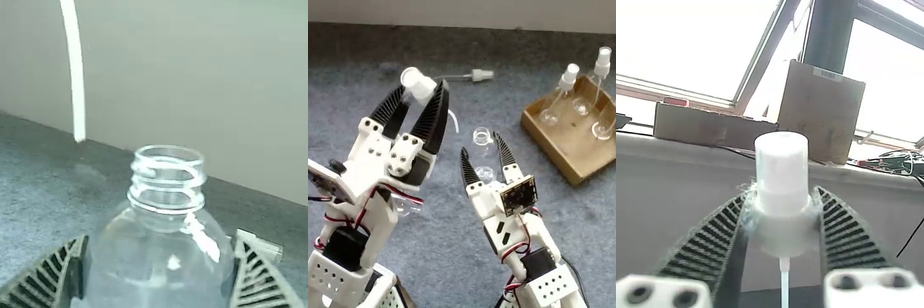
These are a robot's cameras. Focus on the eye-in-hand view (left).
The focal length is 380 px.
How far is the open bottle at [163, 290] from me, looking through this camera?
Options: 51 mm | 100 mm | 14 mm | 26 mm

100 mm

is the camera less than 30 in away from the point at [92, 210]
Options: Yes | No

Yes

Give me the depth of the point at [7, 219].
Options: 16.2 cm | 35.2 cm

35.2 cm

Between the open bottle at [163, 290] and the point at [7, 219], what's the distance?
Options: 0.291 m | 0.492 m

0.291 m

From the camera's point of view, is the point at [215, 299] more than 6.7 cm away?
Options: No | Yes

Yes

